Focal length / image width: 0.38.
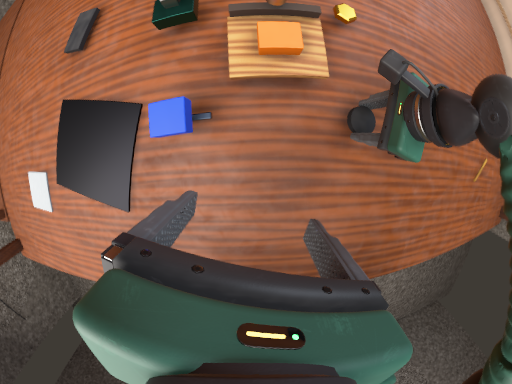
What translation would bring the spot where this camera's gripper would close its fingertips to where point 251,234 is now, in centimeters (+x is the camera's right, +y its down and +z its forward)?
(-0.6, 6.4, 21.3)

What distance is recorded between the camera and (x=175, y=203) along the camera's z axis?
13.6 centimetres

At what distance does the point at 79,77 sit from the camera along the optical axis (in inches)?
11.24

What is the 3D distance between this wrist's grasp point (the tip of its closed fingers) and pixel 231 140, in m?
0.20

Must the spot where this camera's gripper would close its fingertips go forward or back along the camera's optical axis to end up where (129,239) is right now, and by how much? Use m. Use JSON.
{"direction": "back", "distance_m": 0.106}

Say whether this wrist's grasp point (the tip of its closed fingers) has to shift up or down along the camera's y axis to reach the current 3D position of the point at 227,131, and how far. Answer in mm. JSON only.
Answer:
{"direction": "up", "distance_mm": 135}

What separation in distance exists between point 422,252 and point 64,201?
110.5 centimetres

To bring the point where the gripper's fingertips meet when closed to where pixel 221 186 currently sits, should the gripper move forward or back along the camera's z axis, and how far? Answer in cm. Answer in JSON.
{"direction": "forward", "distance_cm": 18.5}

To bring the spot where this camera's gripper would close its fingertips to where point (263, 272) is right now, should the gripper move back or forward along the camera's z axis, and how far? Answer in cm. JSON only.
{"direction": "back", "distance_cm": 11.3}

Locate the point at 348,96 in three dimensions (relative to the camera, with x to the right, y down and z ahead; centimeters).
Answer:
(18.4, -19.0, 32.4)

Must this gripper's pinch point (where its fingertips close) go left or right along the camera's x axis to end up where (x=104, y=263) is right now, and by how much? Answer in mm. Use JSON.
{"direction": "left", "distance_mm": 62}

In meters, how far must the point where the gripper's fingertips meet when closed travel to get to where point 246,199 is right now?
0.19

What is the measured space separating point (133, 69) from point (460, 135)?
1.726ft

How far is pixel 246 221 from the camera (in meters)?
0.39

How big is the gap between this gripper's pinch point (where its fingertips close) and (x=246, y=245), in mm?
238

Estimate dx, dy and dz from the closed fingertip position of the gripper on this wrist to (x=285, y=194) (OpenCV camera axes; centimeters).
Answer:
(6.1, -1.9, 19.1)

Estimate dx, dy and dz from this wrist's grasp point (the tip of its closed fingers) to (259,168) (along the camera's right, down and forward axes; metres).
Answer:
(0.010, -0.068, 0.177)

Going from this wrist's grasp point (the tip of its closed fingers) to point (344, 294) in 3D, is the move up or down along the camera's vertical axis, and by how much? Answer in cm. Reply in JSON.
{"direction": "down", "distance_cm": 1.7}

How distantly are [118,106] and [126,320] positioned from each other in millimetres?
435

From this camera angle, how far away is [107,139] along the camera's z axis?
1.076 feet
